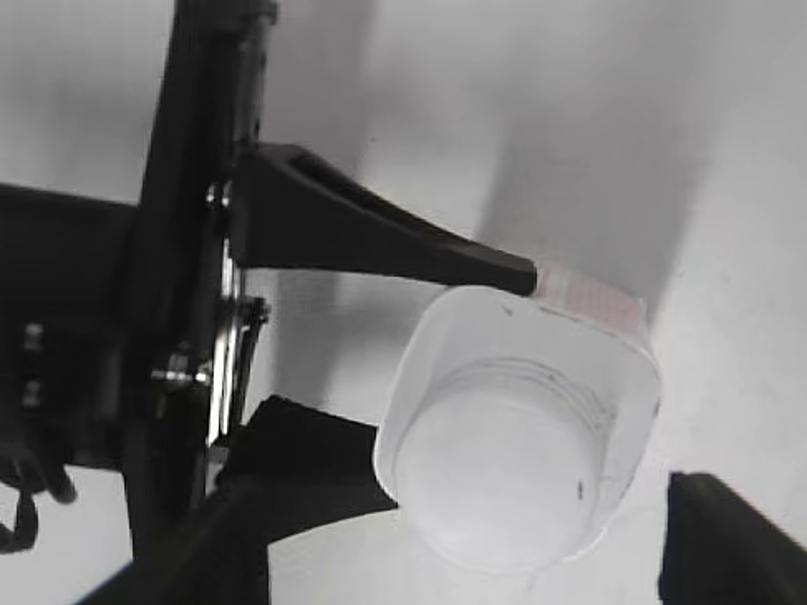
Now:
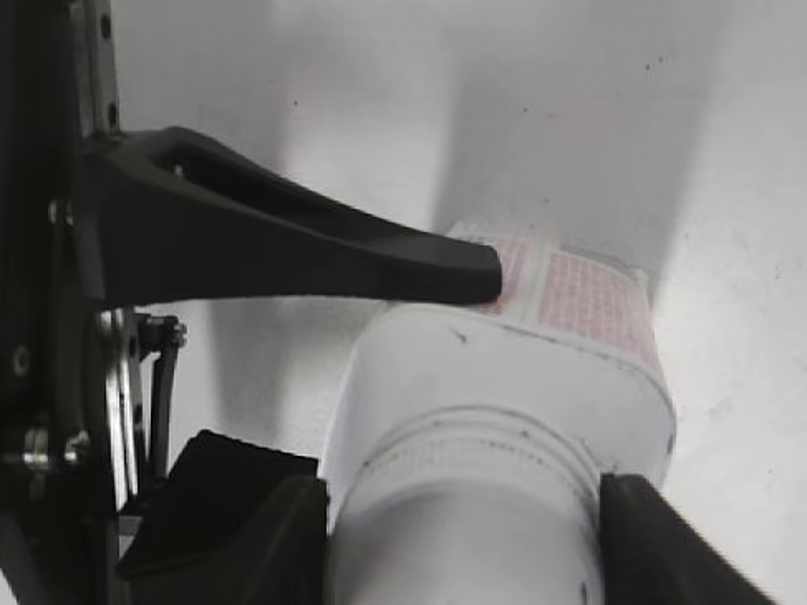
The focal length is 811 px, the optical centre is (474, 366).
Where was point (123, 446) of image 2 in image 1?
[222, 391]
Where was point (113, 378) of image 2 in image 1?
[223, 334]
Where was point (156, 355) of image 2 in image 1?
[247, 328]
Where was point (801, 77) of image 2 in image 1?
[778, 154]
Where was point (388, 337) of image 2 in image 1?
[451, 305]
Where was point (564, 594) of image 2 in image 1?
[567, 486]
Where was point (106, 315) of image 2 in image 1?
[228, 283]
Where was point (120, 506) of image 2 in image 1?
[211, 440]
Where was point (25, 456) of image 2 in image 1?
[168, 374]
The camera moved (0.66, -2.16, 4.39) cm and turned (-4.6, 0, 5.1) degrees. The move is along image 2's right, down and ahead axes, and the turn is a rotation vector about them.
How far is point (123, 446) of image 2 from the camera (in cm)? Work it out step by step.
Same point in image 1: (222, 391)
Lens distortion: small
Without the rotation = (222, 391) rotated by (4.6, 0, -5.1) degrees = (222, 348)
Parallax in x = 222 - 123 = 99 px
Pixels from centre = 222 - 474 = -252 px
Depth = (focal length * move right - pixels from centre * move ahead) / parallax = (811 * 0.66 - (-252) * 4.39) / 99 = (535.26 - (-1106.28)) / 99 = 1641.54 / 99 = 16.6 cm
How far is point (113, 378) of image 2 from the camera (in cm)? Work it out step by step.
Same point in image 1: (223, 334)
Lens distortion: small
Without the rotation = (223, 334) rotated by (4.6, 0, -5.1) degrees = (217, 291)
Parallax in x = 217 - 113 = 104 px
Pixels from centre = 217 - 474 = -257 px
Depth = (focal length * move right - pixels from centre * move ahead) / parallax = (811 * 0.66 - (-257) * 4.39) / 104 = (535.26 - (-1128.23)) / 104 = 1663.49 / 104 = 16.0 cm
